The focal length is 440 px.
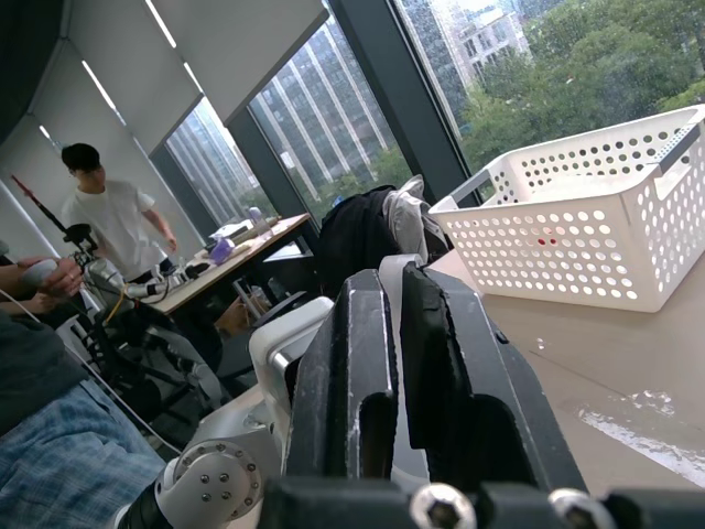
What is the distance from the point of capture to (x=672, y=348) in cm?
33.0

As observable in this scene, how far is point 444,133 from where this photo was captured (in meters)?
1.47

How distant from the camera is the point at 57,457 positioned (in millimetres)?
584

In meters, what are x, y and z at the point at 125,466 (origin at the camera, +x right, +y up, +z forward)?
(-0.310, -0.281, 0.614)

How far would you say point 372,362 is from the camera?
0.06 meters

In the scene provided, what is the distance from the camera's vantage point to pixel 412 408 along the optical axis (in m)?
0.08

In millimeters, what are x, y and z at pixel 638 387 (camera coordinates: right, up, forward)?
(212, -87, 316)

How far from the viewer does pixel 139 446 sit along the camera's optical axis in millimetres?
725

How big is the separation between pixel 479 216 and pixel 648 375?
20.6cm

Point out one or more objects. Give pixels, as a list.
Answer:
- person (111, 220)

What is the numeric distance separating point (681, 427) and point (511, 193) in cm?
35.4

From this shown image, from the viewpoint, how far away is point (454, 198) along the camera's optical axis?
0.55 m

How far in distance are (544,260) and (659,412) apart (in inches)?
6.95

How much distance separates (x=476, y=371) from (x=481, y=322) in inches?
0.42

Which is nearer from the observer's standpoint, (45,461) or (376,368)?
(376,368)

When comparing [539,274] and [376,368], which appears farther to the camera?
[539,274]

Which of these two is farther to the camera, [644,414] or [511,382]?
[644,414]

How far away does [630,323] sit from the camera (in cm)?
37.4
